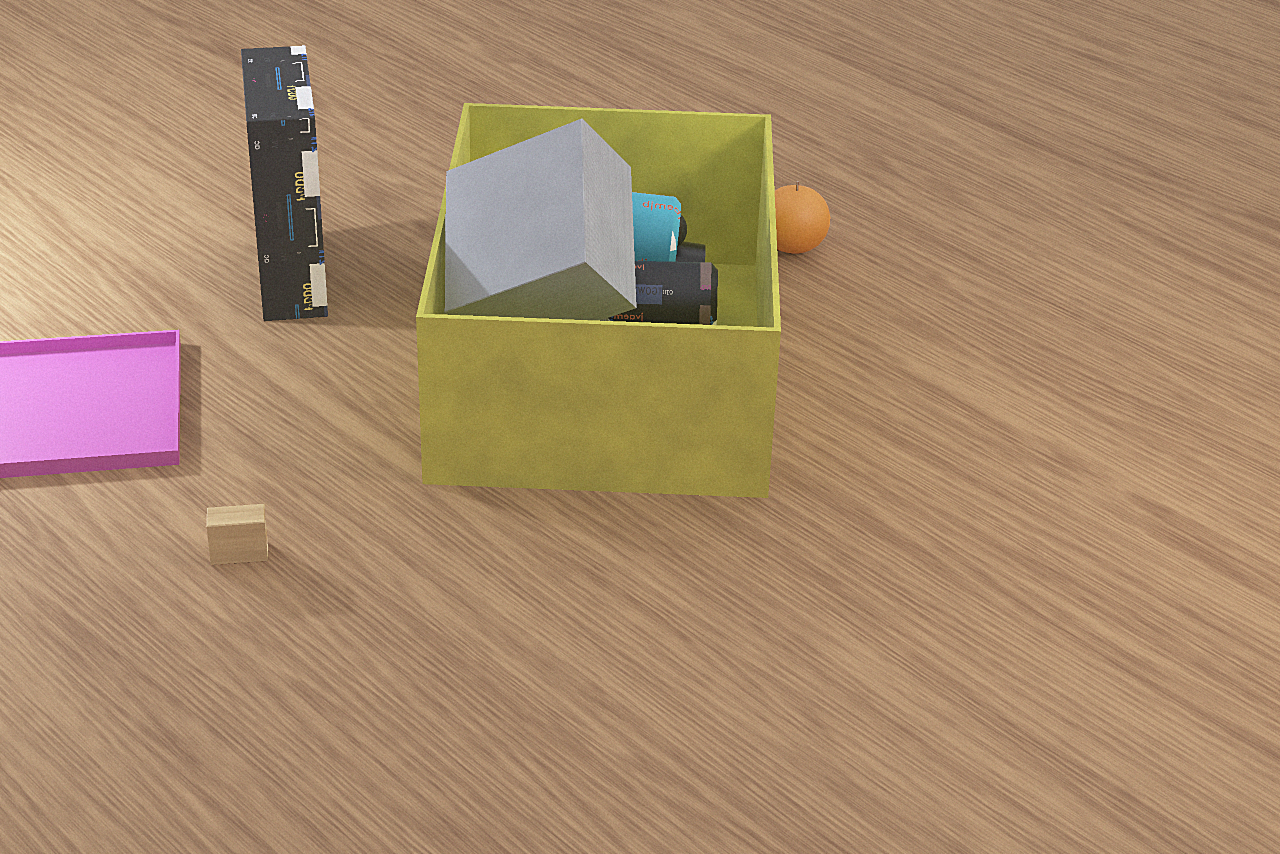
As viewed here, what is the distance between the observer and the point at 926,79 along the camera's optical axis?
2543 millimetres

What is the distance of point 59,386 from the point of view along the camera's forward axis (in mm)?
1944

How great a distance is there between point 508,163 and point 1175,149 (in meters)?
0.917

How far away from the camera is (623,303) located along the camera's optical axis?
1811 millimetres

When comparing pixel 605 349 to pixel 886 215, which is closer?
pixel 605 349

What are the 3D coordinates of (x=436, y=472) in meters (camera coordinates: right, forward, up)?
(-0.176, 1.832, -0.039)

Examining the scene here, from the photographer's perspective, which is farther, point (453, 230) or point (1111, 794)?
point (453, 230)

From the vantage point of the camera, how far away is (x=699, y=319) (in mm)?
1868

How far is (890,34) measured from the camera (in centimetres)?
264.8

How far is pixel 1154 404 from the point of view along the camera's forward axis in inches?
77.73

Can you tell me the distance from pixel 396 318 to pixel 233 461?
0.893 ft

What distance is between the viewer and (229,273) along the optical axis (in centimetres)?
212.5

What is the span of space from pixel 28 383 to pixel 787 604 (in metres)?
0.741

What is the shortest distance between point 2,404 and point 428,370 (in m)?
0.426

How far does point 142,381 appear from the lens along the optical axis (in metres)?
1.954

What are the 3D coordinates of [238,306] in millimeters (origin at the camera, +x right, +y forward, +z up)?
(-392, 2073, 118)

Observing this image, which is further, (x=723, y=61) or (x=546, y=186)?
(x=723, y=61)
